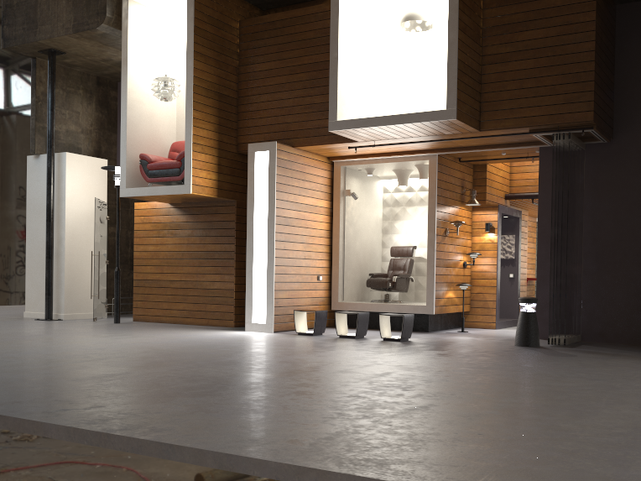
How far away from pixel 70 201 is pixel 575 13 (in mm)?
9627

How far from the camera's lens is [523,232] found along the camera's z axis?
54.9ft

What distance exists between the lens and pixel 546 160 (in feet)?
38.2

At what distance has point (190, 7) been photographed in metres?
12.3

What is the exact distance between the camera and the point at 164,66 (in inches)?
542

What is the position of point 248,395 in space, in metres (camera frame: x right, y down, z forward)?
(-0.55, 1.20, 5.69)

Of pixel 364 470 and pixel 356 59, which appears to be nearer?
pixel 364 470

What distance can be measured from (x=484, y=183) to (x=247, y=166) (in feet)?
14.7

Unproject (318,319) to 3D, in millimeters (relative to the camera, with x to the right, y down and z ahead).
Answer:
(-32, 1228, 11513)

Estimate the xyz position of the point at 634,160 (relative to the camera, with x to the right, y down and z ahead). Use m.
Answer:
(4.66, -1.18, 10.96)

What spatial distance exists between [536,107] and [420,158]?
8.76 ft

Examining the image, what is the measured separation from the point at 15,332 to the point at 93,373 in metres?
5.09

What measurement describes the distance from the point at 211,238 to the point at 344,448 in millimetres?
9687

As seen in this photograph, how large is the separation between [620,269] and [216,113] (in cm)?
695

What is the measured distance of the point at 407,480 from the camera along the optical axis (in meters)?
3.34

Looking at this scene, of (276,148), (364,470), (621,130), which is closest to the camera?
(364,470)

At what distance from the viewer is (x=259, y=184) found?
12247 millimetres

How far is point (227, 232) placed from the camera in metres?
13.2

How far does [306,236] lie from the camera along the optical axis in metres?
12.8

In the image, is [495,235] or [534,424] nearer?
[534,424]

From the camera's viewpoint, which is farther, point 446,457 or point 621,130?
point 621,130

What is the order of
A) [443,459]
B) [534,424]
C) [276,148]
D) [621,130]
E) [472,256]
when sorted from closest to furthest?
[443,459] → [534,424] → [621,130] → [276,148] → [472,256]

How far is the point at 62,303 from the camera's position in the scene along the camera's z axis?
47.2ft
